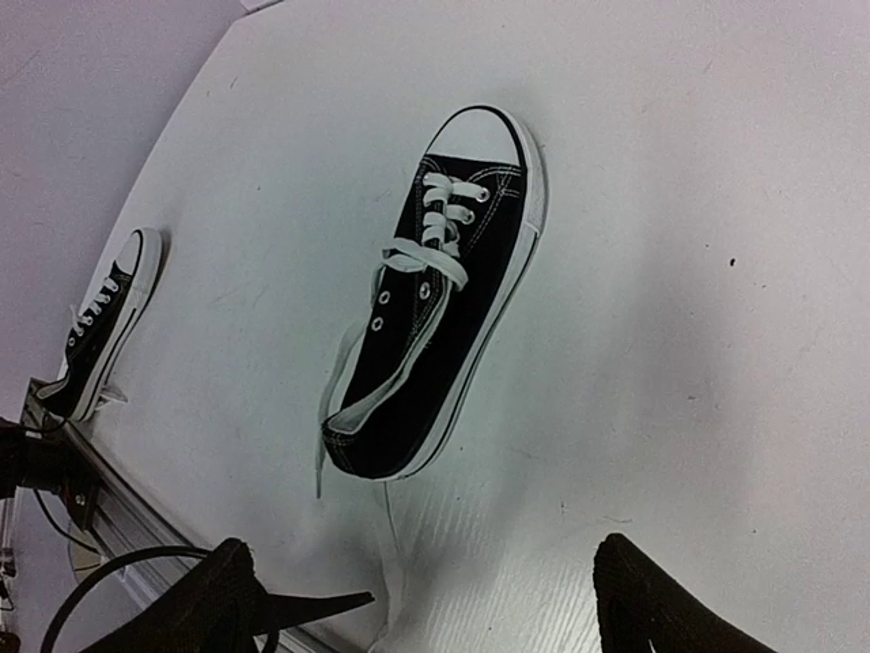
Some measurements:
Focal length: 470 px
Where in the image can you see a sneaker? -> (438, 317)
How far ahead of the fingertips, in the direction they point, is the can at (778, 432)? -> I can't answer that: there isn't a can in the photo.
